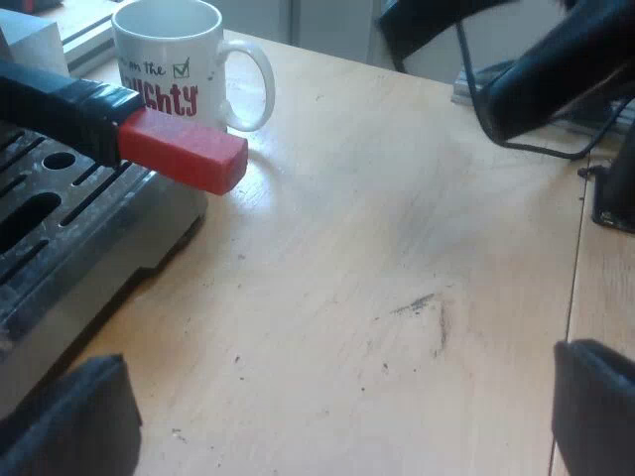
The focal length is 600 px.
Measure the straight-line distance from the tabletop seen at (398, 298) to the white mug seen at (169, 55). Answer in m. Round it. 0.24 meters.
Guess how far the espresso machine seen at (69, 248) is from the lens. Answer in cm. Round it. 32 centimeters.
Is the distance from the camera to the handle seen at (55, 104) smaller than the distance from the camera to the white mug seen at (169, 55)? Yes.
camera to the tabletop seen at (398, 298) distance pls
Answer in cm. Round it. 39 centimeters.
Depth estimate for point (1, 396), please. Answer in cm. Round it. 28 centimeters.
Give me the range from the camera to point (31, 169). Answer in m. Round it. 0.37 meters.
